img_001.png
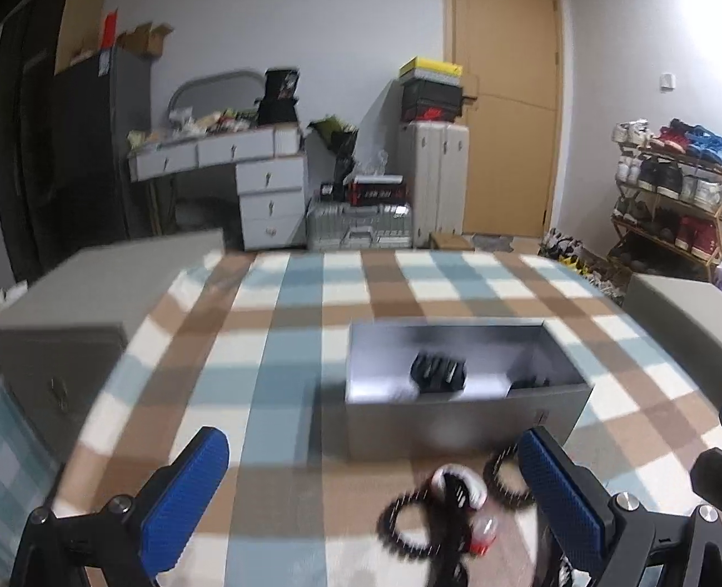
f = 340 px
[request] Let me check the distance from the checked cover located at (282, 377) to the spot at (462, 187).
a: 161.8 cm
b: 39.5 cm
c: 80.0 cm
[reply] a
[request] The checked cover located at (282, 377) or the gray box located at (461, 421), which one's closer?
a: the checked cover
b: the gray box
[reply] b
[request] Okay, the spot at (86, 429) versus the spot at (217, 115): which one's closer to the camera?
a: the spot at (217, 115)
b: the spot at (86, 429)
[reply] b
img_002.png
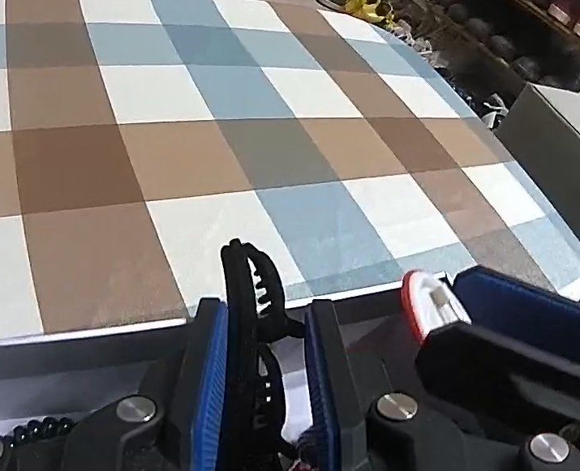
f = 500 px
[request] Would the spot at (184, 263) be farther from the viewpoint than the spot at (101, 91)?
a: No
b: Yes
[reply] a
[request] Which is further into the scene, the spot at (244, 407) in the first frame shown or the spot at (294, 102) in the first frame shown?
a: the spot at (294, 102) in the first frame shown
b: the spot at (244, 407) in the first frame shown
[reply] a
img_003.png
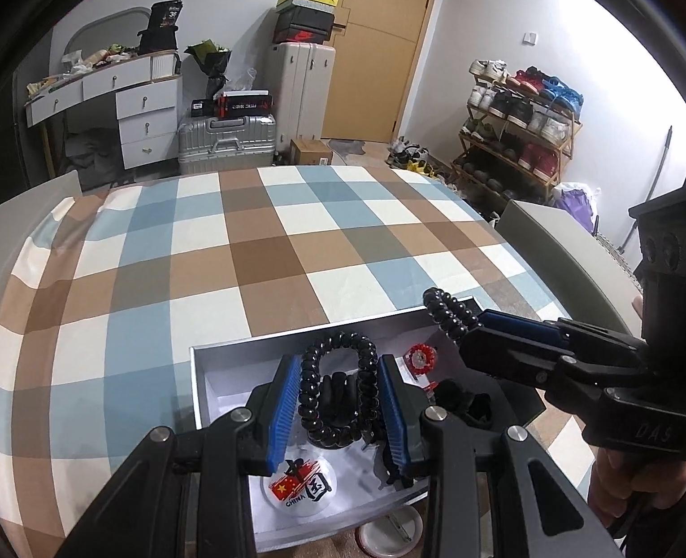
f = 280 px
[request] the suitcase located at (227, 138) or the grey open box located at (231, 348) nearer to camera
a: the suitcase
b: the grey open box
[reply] b
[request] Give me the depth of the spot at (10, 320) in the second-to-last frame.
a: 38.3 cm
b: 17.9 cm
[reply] b
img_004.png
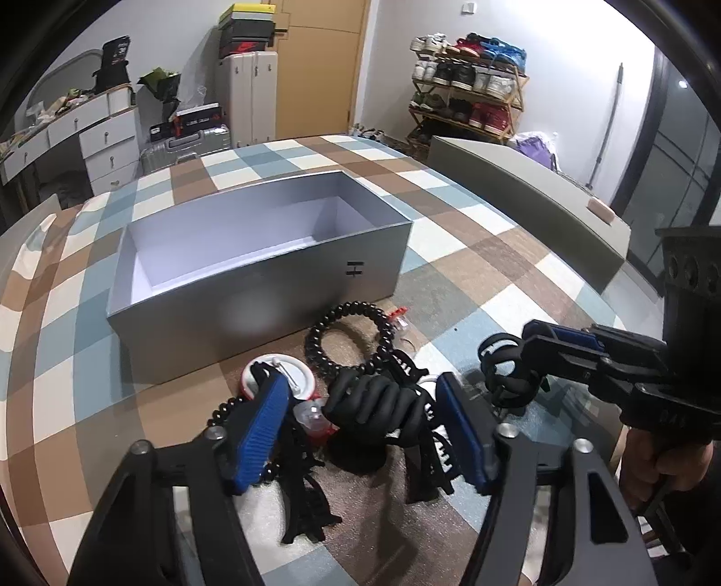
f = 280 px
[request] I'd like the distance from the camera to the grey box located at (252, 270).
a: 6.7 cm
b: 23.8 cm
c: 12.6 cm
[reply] c
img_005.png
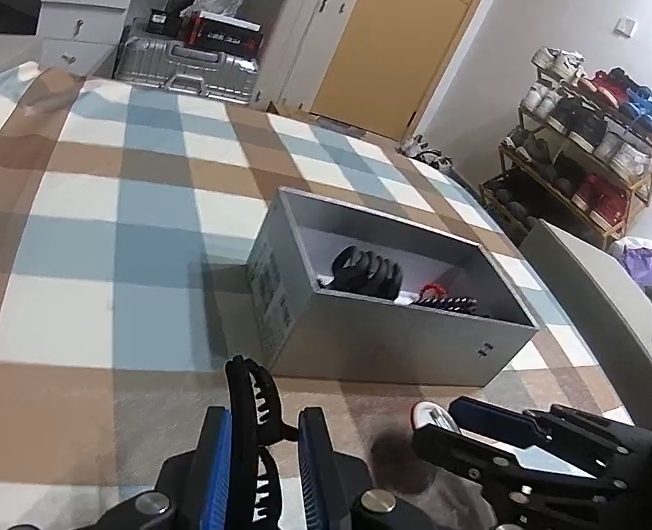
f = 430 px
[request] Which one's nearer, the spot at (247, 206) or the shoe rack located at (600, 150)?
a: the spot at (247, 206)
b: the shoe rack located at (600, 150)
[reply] a
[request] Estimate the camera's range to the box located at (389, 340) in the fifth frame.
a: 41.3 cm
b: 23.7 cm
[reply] b
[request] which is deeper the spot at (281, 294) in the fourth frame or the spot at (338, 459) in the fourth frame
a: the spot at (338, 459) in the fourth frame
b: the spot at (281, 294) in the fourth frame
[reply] b
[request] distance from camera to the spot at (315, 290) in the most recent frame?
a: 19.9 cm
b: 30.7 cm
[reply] a
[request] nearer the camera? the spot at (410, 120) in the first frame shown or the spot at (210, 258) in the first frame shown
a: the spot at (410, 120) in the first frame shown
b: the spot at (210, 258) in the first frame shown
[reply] b
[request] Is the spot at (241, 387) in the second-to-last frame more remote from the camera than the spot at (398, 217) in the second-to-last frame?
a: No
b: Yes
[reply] a
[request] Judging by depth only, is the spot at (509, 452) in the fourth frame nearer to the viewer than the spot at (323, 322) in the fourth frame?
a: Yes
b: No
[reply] a
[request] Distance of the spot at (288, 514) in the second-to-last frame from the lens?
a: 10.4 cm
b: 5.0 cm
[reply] a
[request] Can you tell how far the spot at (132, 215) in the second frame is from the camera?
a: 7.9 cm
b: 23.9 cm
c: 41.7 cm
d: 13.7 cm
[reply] b
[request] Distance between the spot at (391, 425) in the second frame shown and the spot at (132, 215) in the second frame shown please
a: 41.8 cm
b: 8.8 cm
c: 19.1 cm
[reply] c
